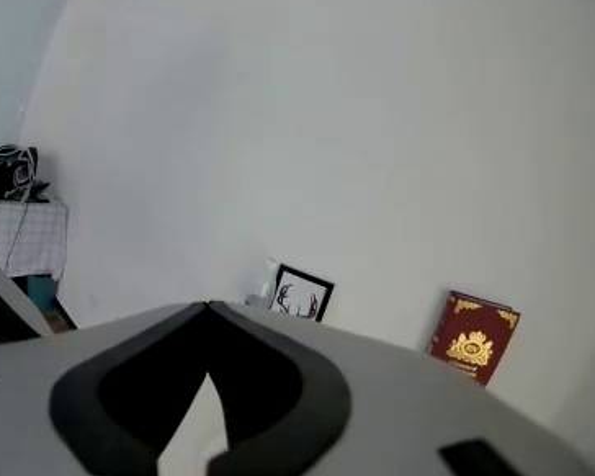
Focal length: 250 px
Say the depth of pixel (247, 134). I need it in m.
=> Maybe 0.696 m.
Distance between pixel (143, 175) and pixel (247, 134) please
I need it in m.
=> It's about 0.478 m.
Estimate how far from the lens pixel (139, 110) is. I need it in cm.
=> Its depth is about 79.6 cm.
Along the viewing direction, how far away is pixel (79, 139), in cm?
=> Roughly 92.0 cm.
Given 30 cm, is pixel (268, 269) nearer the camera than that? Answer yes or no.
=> no
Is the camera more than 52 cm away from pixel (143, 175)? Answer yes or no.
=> yes
